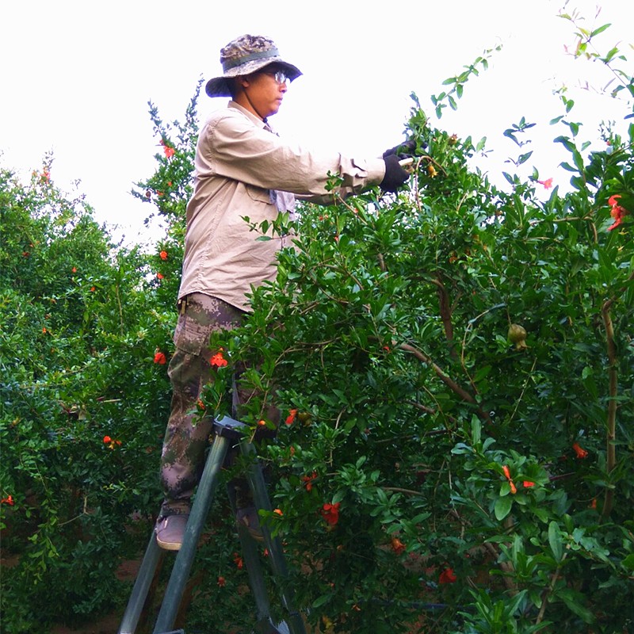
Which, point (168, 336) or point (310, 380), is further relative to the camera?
point (168, 336)

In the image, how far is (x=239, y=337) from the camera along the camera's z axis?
2018mm

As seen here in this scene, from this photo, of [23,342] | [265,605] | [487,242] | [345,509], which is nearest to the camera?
[487,242]

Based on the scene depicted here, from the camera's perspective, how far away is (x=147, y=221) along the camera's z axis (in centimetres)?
416

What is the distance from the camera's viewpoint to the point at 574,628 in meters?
1.72

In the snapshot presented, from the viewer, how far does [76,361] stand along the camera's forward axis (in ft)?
12.4

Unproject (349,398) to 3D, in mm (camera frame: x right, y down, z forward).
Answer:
(77, 189, 1949)

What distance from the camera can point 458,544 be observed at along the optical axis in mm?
1788

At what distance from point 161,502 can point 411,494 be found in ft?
4.75

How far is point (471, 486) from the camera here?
166 cm

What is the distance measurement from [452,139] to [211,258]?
0.77m

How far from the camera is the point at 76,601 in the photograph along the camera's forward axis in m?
3.75

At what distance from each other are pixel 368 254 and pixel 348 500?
0.67 m

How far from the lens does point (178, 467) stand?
2615 mm

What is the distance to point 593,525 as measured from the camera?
1592mm

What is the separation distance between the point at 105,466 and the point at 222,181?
1382 millimetres

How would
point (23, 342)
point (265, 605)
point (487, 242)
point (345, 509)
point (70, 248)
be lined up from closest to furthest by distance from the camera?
point (487, 242) < point (345, 509) < point (265, 605) < point (23, 342) < point (70, 248)

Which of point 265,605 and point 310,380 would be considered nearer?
point 310,380

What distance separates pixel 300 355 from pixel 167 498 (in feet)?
3.00

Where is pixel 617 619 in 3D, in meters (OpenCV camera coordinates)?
(0.61, 0.61, 1.70)

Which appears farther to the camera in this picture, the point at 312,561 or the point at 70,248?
the point at 70,248

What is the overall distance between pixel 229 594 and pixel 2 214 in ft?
10.8

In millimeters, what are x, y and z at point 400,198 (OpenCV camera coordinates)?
(231, -327, 2312)
